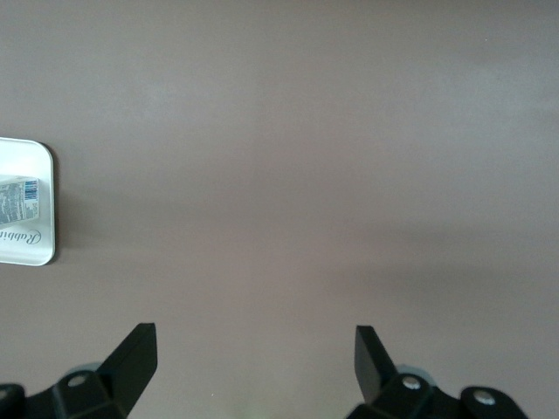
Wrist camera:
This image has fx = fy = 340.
<question>Checking: how far is the spot at pixel x=60, y=388 from my camera right now (centimetres)? Number only.</question>
<answer>10.2</answer>
<question>Tell me the distance from the camera to the tray at x=38, y=156. (Unit: centimetres) Number only.</question>
<answer>56.1</answer>
<question>need distance the spot at pixel x=236, y=209 to the tray at x=38, y=156
(Unit: centimetres) Number only.</question>
<answer>34.2</answer>
<question>What's the camera's distance to the spot at pixel x=28, y=72 (centimetres)? Number only.</question>
<answer>54.4</answer>
<question>What's the distance to the spot at pixel x=403, y=246 from the camera position (centimetres)? Number only.</question>
<answer>58.3</answer>
<question>What's the distance from my viewpoint to the spot at pixel x=236, y=209 (centimetres)? Number only.</question>
<answer>57.9</answer>
